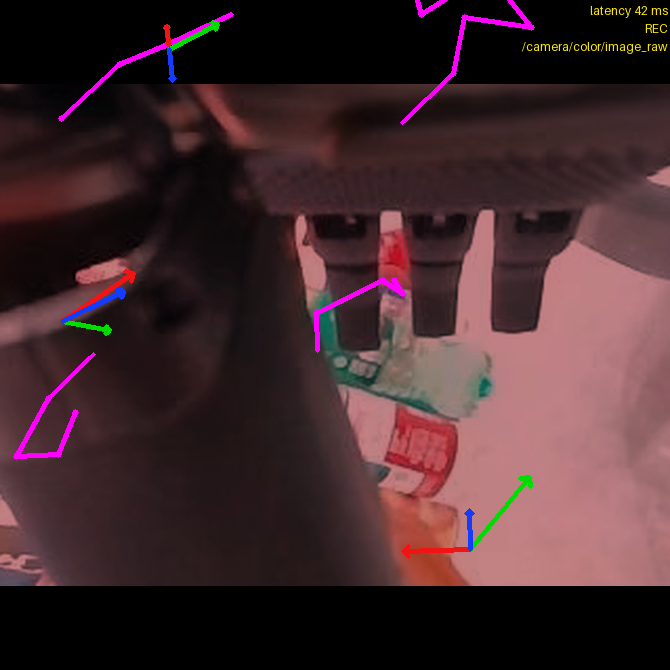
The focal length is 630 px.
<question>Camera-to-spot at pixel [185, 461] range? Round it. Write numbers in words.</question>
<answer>two inches</answer>
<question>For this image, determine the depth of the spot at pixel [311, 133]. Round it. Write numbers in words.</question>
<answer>two inches</answer>
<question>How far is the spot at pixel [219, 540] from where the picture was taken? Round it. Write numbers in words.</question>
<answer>two inches</answer>
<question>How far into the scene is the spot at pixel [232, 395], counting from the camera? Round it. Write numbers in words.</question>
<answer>two inches</answer>
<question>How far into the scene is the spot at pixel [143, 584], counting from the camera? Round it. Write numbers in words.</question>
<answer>two inches</answer>
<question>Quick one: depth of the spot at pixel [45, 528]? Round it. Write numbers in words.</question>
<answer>two inches</answer>
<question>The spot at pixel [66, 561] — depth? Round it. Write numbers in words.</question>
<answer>two inches</answer>
